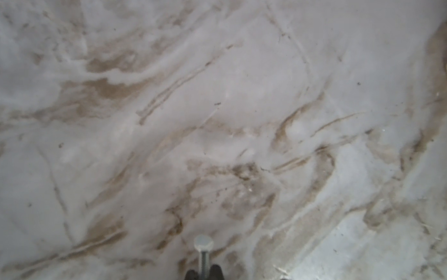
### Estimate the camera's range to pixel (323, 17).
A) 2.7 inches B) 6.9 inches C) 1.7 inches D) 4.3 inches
D

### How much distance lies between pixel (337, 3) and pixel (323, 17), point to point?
0.4 inches

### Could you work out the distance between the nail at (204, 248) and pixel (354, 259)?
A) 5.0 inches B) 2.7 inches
B

